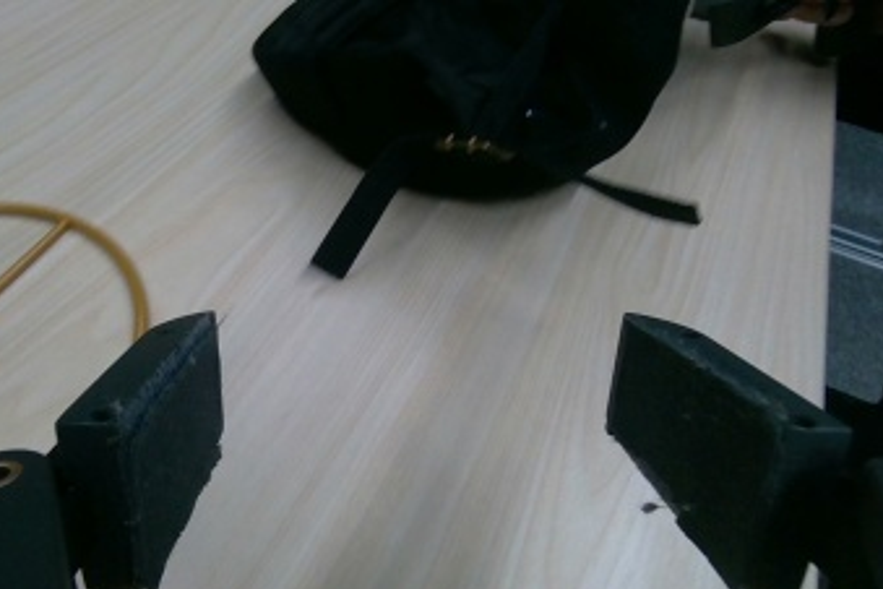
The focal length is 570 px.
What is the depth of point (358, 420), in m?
0.193
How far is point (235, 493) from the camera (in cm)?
17.6
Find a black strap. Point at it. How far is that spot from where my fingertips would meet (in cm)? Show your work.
Where the fingertips would meet: pixel (418, 345), depth ≈ 11.2 cm
Black strap: pixel (360, 215), depth ≈ 23.5 cm
Forward = object depth - fingertip depth = 23.5 - 11.2 = 12.3 cm
Right of the fingertips ≈ -1.2 cm
Down from the fingertips ≈ -4.7 cm
Straight-line distance = √(forward² + right² + down²) = √(12.3² + (-1.2)² + (-4.7)²) = 13.2 cm
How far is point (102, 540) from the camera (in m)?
0.068
